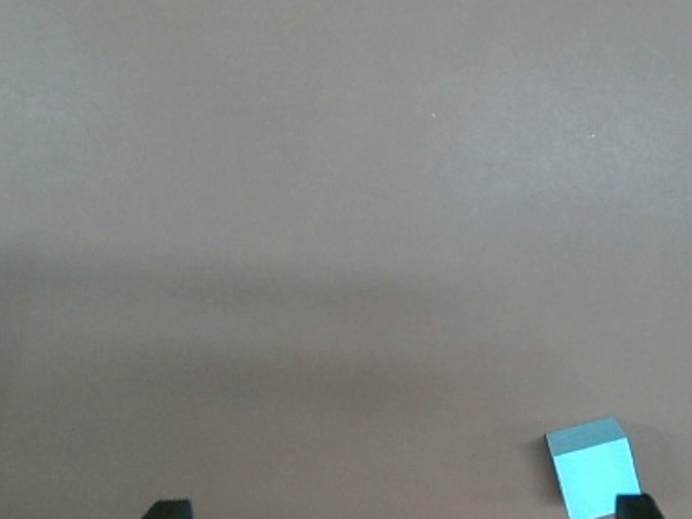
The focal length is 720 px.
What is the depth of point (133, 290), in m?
0.623
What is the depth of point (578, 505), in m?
0.571
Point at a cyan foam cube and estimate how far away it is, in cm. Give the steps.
Pixel: (591, 453)
Endpoints: (583, 425), (608, 514)
Span in the image = sqrt((608 - 583)**2 + (514 - 425)**2) = 92 px
Actual span ~ 7.4 cm
Distance from the camera = focal length * actual span / span in the image = 720 * 7.4 / 92 = 57.9 cm
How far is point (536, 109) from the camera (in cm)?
60.6
